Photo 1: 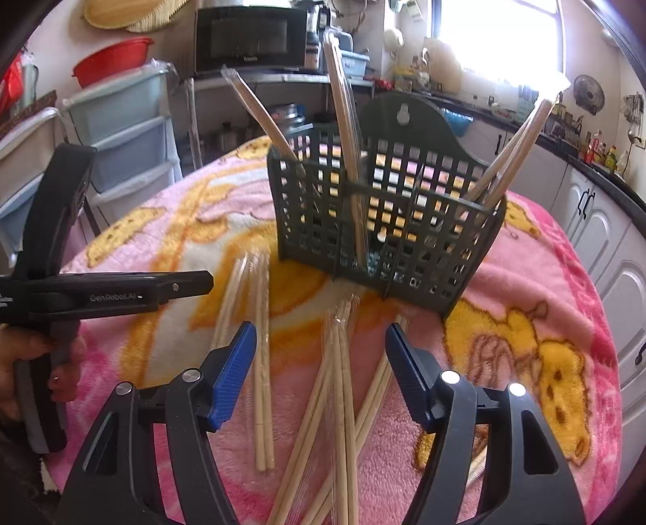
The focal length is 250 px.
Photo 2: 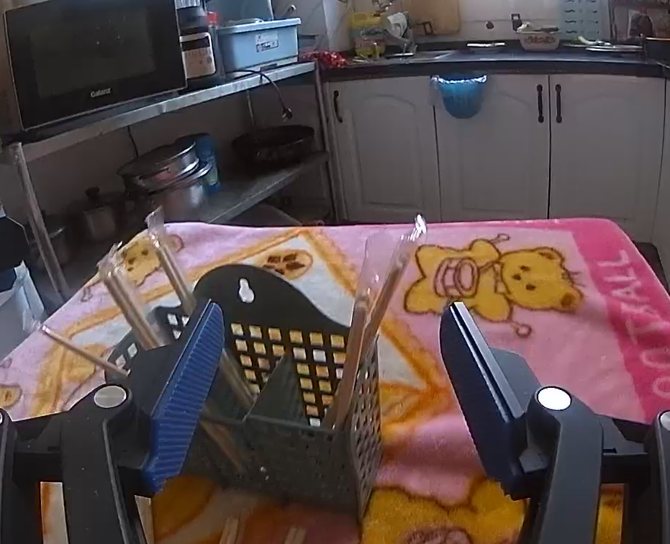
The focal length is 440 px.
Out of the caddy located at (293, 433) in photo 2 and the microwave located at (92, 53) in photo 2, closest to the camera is the caddy.
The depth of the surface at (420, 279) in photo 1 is 18.9 cm.
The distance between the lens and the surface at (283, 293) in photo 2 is 28.3 cm.
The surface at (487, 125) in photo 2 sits 138.1 cm from the camera.
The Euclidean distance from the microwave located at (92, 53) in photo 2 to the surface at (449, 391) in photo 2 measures 89.3 cm.
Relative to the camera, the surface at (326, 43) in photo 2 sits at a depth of 175.2 cm.
